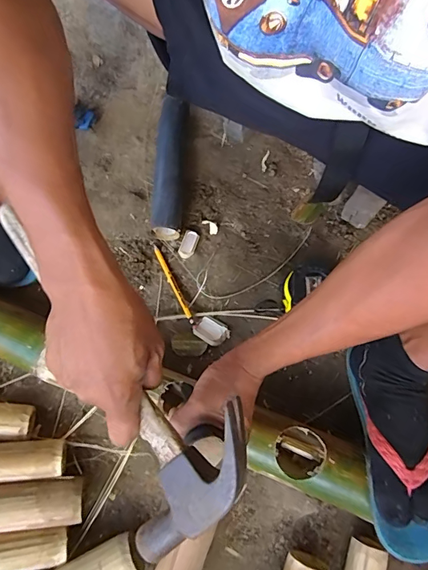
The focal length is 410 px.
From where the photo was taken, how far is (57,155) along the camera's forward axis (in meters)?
0.28

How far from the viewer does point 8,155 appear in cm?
27.4

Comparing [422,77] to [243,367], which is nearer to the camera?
[422,77]

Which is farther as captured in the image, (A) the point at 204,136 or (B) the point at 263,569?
(A) the point at 204,136

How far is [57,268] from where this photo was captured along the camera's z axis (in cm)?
28.9

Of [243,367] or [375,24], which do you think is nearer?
[375,24]

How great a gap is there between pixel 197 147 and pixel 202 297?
259 millimetres

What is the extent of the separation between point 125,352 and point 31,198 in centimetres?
12.4

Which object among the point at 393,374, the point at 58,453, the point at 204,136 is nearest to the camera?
the point at 393,374

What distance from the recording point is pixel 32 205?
0.28 meters

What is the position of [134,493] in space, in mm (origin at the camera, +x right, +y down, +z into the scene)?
(-107, 279, 549)

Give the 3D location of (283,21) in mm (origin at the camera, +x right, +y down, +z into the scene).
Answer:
(52, -197, 307)

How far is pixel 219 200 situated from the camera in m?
0.65

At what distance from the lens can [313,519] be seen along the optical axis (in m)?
0.53

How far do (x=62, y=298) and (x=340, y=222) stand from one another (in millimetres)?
474

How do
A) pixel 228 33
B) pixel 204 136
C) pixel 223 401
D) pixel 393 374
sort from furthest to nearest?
pixel 204 136 → pixel 393 374 → pixel 223 401 → pixel 228 33

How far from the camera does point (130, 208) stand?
63.7 centimetres

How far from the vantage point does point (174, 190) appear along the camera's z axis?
0.61 metres

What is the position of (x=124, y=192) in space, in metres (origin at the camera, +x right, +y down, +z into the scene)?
(-0.143, -0.147, 0.654)

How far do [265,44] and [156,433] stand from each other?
0.31 meters

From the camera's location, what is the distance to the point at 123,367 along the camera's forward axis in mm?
295

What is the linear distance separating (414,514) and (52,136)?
0.48 m

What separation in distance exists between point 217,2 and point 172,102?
1.315 ft
